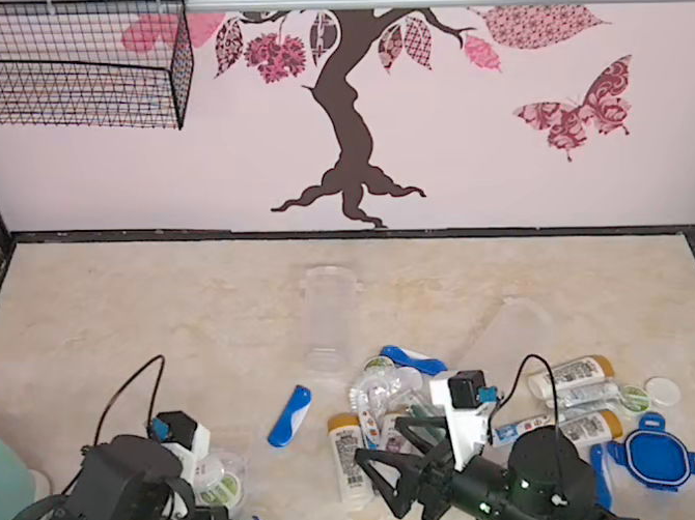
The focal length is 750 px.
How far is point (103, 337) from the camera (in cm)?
111.2
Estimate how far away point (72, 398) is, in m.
1.057
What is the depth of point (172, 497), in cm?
54.2
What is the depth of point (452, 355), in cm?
107.5
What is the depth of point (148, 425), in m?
0.628
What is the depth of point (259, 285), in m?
1.180
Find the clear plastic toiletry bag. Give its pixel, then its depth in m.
(382, 388), 1.020 m
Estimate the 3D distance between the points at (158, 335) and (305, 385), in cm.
23.8
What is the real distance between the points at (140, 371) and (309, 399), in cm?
51.5
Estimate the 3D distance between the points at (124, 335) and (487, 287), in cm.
55.6
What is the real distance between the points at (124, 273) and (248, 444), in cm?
38.4
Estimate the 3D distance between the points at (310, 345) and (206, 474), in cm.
32.8
